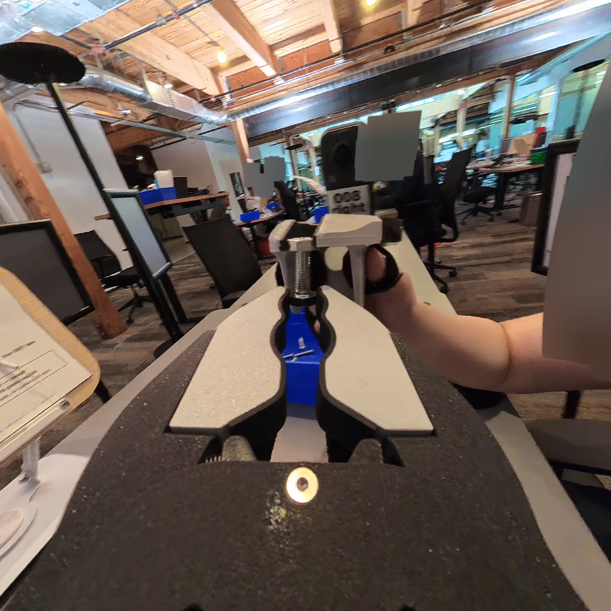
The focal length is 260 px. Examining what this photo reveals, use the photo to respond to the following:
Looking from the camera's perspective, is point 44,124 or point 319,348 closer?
point 319,348

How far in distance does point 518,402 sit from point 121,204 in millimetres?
1786

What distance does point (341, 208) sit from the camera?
0.248 metres

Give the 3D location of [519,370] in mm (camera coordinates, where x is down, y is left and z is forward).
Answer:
(84, -277, 331)

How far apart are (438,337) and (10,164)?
10.803ft

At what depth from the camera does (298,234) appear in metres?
0.140

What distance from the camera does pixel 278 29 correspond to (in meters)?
4.153

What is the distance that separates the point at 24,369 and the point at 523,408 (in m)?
1.602

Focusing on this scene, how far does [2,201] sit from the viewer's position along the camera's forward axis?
3.233 metres

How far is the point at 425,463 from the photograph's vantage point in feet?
0.187

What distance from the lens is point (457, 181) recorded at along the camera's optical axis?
1899mm

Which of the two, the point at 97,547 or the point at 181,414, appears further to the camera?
the point at 181,414

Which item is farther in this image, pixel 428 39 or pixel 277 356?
pixel 428 39

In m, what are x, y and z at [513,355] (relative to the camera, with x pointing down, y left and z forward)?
(0.066, -0.272, 0.334)

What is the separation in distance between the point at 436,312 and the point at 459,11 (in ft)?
19.578

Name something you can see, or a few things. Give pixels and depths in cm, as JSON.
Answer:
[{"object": "worktop", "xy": [525, 469], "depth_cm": 29.4}, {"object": "blue bin", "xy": [302, 367], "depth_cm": 38.9}]

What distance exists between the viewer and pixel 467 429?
0.064 meters

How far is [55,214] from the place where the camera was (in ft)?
7.617
